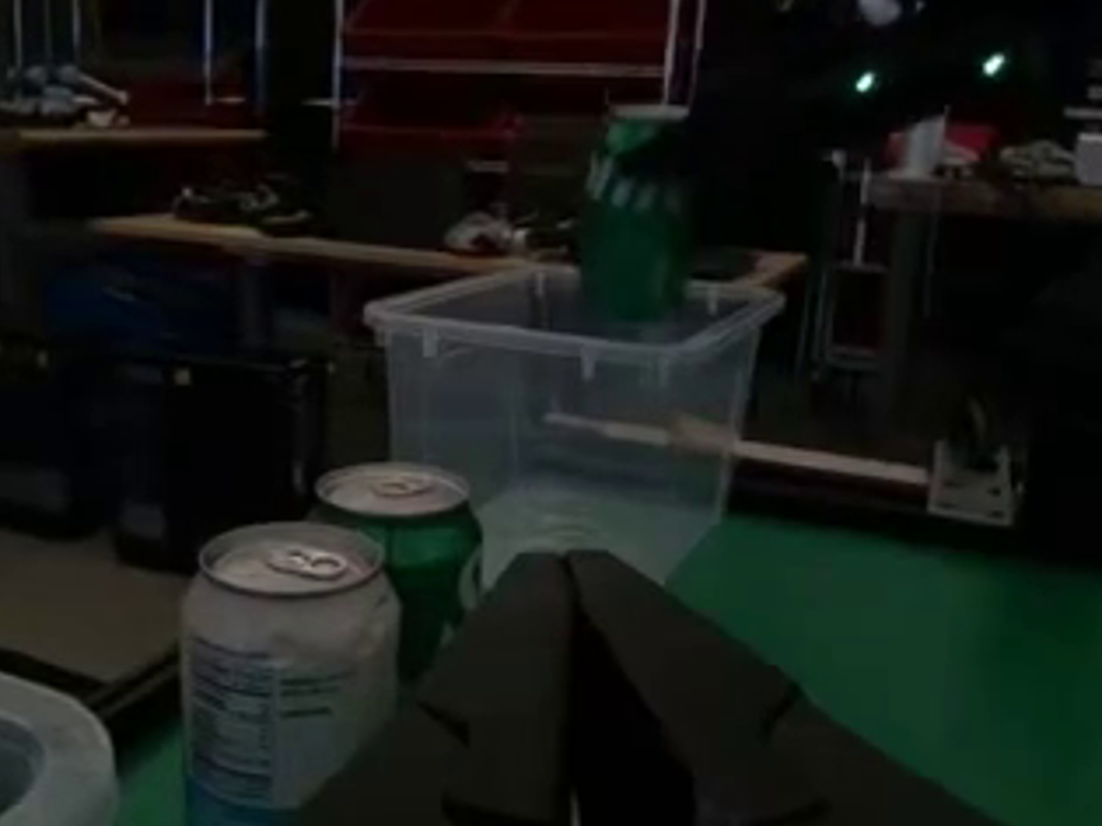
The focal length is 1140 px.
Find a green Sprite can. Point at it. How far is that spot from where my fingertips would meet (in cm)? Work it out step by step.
Where the fingertips would meet: at (555, 609), depth ≈ 11.0 cm
Green Sprite can: at (631, 229), depth ≈ 65.3 cm
Forward = object depth − fingertip depth = 65.3 − 11.0 = 54.3 cm
Right of the fingertips ≈ 9.4 cm
Down from the fingertips ≈ -12.4 cm
Straight-line distance = √(forward² + right² + down²) = √(54.3² + 9.4² + (-12.4)²) = 56.5 cm
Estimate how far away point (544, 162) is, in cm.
329.8
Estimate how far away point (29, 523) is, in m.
3.03
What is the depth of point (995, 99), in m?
0.56
